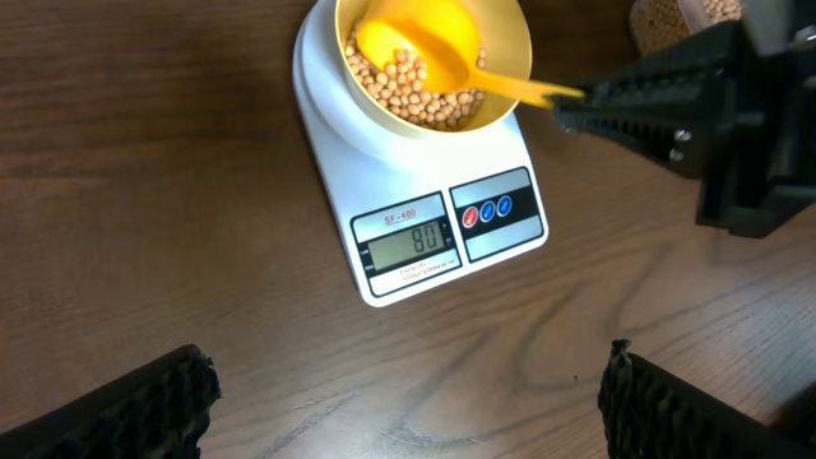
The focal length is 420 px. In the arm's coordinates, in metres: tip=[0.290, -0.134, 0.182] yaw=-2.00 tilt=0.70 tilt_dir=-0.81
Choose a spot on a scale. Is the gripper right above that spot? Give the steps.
Scale: at (435, 198)
Going straight down, the gripper lands at: (324, 331)
Gap right in the image ≈ 0.068 m
Gap up in the image ≈ 0.090 m
Image right, in the arm's axes = (cos(yaw), sin(yaw)) = (cos(-2.00), sin(-2.00)) = (-0.416, -0.909)
Image up, in the arm's axes = (-sin(yaw), cos(yaw)) = (0.909, -0.416)
Move = gap right × image right + gap up × image up = 0.068 × (-0.416, -0.909) + 0.090 × (0.909, -0.416) = (0.054, -0.099) m
New position = tip + move = (0.290, -0.134) + (0.054, -0.099) = (0.344, -0.233) m
Length of the move = √(0.054² + (-0.099)²) = 0.113 m
Lined up (within 0.02 m)? 0.113 ≥ 0.02, so no
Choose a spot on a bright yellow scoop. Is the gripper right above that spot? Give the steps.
Bright yellow scoop: at (423, 33)
Going straight down, the gripper lands at: (324, 331)
Gap right in the image ≈ 0.038 m
Gap up in the image ≈ 0.168 m
Image right, in the arm's axes = (cos(yaw), sin(yaw)) = (cos(-2.00), sin(-2.00)) = (-0.416, -0.909)
Image up, in the arm's axes = (-sin(yaw), cos(yaw)) = (0.909, -0.416)
Move = gap right × image right + gap up × image up = 0.038 × (-0.416, -0.909) + 0.168 × (0.909, -0.416) = (0.137, -0.104) m
New position = tip + move = (0.290, -0.134) + (0.137, -0.104) = (0.427, -0.238) m
Length of the move = √(0.137² + (-0.104)²) = 0.172 m
Lined up (within 0.02 m)? 0.172 ≥ 0.02, so no
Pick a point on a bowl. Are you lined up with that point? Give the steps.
Bowl: at (514, 42)
Going straight down, the gripper lands at: (324, 331)
Gap right in the image ≈ 0.101 m
Gap up in the image ≈ 0.181 m
Image right, in the arm's axes = (cos(yaw), sin(yaw)) = (cos(-2.00), sin(-2.00)) = (-0.416, -0.909)
Image up, in the arm's axes = (-sin(yaw), cos(yaw)) = (0.909, -0.416)
Move = gap right × image right + gap up × image up = 0.101 × (-0.416, -0.909) + 0.181 × (0.909, -0.416) = (0.123, -0.167) m
New position = tip + move = (0.290, -0.134) + (0.123, -0.167) = (0.413, -0.301) m
Length of the move = √(0.123² + (-0.167)²) = 0.207 m
Lined up (within 0.02 m)? 0.207 ≥ 0.02, so no
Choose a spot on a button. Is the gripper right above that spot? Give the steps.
Button: at (505, 203)
Going straight down, the gripper lands at: (324, 331)
Gap right in the image ≈ 0.123 m
Gap up in the image ≈ 0.092 m
Image right, in the arm's axes = (cos(yaw), sin(yaw)) = (cos(-2.00), sin(-2.00)) = (-0.416, -0.909)
Image up, in the arm's axes = (-sin(yaw), cos(yaw)) = (0.909, -0.416)
Move = gap right × image right + gap up × image up = 0.123 × (-0.416, -0.909) + 0.092 × (0.909, -0.416) = (0.032, -0.150) m
New position = tip + move = (0.290, -0.134) + (0.032, -0.150) = (0.322, -0.284) m
Length of the move = √(0.032² + (-0.150)²) = 0.153 m
Lined up (within 0.02 m)? 0.153 ≥ 0.02, so no
